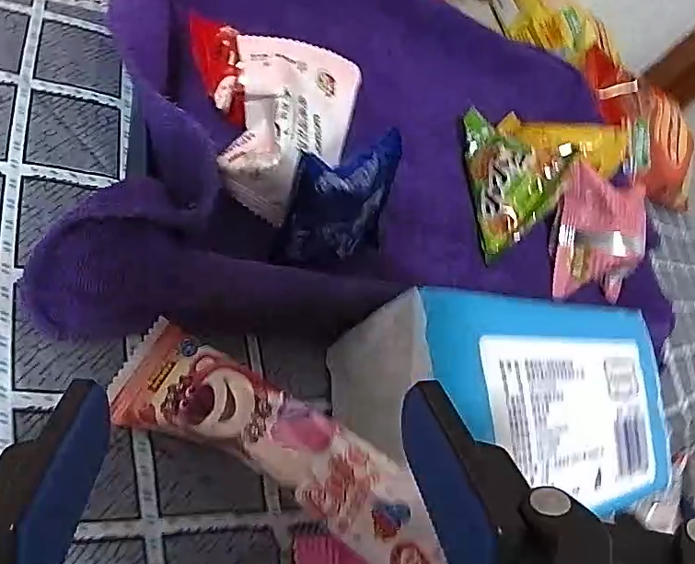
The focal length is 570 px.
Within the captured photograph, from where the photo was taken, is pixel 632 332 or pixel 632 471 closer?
pixel 632 471

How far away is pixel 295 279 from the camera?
17.2 cm

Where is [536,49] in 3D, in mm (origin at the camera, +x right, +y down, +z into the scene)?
(156, -181, 408)

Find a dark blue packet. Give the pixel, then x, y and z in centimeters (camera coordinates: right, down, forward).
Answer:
(341, 203), at (-0.2, -2.6, 18.7)

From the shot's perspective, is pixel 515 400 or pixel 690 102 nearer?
pixel 515 400

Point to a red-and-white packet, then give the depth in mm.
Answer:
(294, 93), 203 mm

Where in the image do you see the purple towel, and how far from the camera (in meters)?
(387,48), 0.311 meters

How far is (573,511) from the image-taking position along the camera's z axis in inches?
3.02

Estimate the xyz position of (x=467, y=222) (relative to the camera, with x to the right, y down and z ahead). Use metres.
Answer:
(0.063, -0.030, 0.291)

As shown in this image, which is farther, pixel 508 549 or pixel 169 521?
pixel 169 521

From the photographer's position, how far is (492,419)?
0.543 feet

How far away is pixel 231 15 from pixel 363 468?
8.44 inches

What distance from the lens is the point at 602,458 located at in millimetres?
195

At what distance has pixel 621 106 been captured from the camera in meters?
0.406

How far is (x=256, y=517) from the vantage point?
17.1 cm

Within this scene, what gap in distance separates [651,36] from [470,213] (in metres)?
0.546

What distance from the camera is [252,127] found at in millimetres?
196

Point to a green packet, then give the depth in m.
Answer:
[506, 178], 0.277 m

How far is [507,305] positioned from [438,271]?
0.244 feet

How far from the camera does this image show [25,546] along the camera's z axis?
0.208 ft

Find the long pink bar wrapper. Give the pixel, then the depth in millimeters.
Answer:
[284, 435], 147 millimeters

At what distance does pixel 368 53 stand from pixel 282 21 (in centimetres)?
5.7
